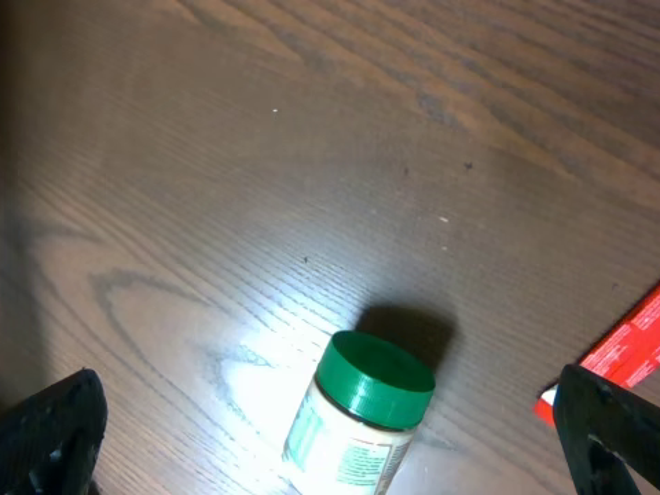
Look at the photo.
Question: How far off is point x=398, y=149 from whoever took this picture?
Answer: 11.2 in

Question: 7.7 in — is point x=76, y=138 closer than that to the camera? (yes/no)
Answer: no

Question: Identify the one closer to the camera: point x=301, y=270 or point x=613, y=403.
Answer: point x=613, y=403

